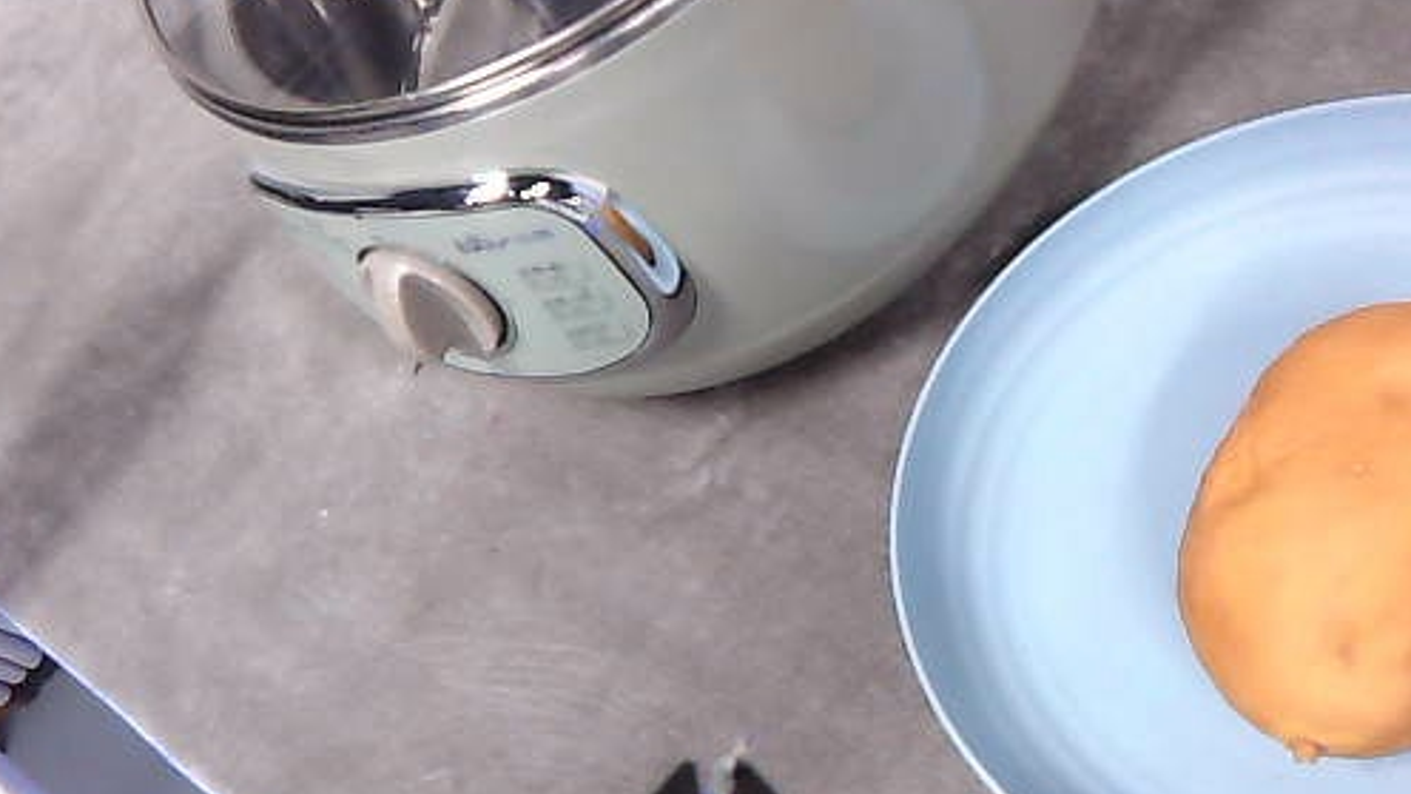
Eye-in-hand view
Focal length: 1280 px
For the sentence 'the knob at pixel [436, 311] is ___ than the smooth oval potato at pixel [1364, 530]', which word would give a wrong statement, bigger or smaller?
=> Bigger
Which image direction, right or left, takes a centred tool away from the smooth oval potato at pixel [1364, 530]?
=> Left
Which way does the knob at pixel [436, 311] slide in the picture if it's pulled toward the smooth oval potato at pixel [1364, 530], left or right?
=> Right
Is the knob at pixel [436, 311] less likely than the smooth oval potato at pixel [1364, 530] to fit entirely within the robot hand?
=> No
